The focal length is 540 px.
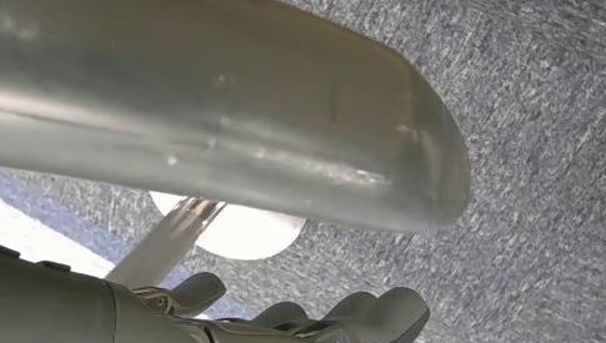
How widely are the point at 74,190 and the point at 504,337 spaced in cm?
81.8

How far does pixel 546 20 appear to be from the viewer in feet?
1.98

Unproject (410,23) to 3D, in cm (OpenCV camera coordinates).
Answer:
(12.9, -17.9, 65.6)

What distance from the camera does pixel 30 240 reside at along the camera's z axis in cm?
117.5

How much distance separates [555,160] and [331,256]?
0.37m

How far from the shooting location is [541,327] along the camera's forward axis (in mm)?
823

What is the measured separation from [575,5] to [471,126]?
0.591 feet

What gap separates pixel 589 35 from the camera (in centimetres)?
59.8

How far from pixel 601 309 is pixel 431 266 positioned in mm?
238

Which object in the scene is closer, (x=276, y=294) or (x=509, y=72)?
(x=509, y=72)

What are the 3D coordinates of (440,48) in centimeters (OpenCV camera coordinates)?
(16.6, -14.9, 65.9)

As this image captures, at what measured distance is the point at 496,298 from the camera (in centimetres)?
82.4

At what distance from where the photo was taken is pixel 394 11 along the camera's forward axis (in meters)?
0.66

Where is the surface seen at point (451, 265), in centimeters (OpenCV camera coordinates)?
(22.4, 14.2, 82.0)

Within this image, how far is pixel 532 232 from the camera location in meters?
0.74

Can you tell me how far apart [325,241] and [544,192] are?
33.7 cm

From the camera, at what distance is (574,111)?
0.64 metres

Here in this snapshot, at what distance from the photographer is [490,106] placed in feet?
2.22

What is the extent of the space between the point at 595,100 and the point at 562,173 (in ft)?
0.34
